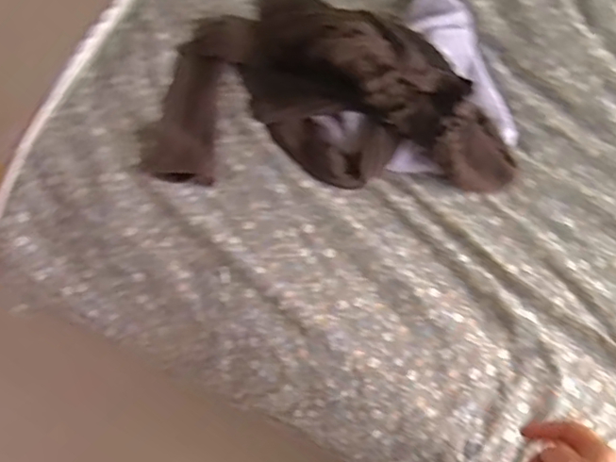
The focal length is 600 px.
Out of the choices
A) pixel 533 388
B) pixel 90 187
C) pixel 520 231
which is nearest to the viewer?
pixel 533 388

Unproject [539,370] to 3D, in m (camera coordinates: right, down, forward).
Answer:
(0.288, 0.173, 0.706)

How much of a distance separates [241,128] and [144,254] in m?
0.224

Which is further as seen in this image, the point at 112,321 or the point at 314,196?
the point at 112,321

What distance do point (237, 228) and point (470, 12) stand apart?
0.466 metres

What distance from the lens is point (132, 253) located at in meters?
0.891

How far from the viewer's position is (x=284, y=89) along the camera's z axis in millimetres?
891

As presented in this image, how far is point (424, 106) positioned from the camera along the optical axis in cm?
82.0

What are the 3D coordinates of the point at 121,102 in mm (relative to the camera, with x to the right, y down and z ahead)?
(-262, -180, 942)

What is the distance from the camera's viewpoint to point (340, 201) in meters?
0.843

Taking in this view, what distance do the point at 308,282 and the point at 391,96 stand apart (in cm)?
26.2

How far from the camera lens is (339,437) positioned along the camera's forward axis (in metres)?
0.790

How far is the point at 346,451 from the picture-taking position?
0.802m

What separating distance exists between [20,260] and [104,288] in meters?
0.137

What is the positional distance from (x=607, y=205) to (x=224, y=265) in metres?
0.522

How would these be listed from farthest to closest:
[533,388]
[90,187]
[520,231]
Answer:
[90,187]
[520,231]
[533,388]

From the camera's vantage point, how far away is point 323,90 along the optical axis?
2.869ft

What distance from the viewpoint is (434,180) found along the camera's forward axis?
0.845m

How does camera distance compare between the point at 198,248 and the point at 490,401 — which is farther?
the point at 198,248

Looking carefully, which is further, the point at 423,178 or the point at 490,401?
the point at 423,178

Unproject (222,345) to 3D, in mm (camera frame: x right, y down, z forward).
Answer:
(-115, 159, 837)

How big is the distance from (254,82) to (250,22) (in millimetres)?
88

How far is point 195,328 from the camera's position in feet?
2.890
